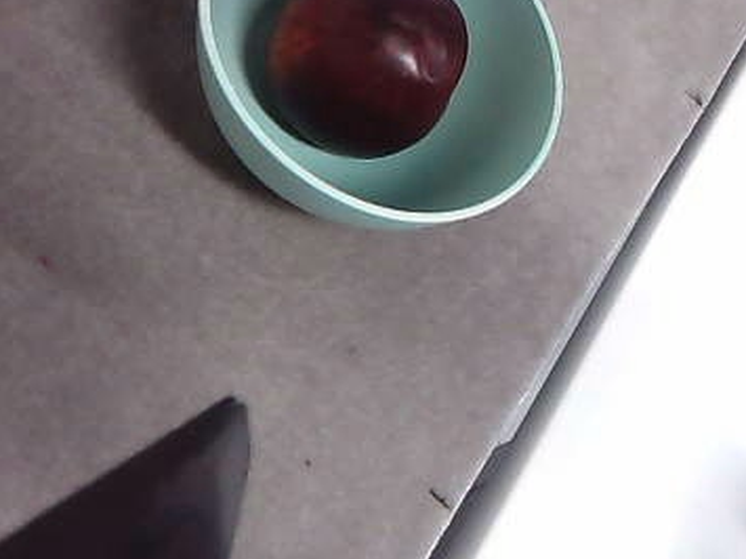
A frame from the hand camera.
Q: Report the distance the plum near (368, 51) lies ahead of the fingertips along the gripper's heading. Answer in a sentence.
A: The gripper's remaining advance to be level with the plum near (368, 51) is 7.1 in.
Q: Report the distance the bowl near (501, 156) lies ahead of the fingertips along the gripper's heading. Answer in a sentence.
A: The gripper's remaining advance to be level with the bowl near (501, 156) is 7.8 in.
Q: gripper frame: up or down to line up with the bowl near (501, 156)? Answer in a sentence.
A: For pointing at the bowl near (501, 156), the required vertical shift in the gripper frame is down.
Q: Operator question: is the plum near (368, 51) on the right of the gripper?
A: no
